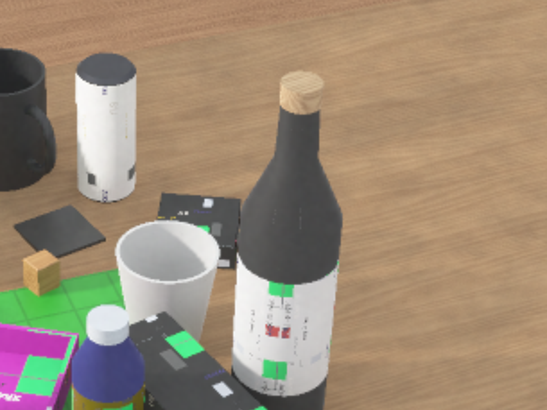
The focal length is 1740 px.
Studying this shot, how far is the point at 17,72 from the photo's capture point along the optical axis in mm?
1628

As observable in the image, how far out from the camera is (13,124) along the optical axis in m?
1.571

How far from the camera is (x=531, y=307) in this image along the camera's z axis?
151.7 cm

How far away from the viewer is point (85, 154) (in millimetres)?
1577

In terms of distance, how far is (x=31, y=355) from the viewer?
1417mm

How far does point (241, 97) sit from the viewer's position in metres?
1.767
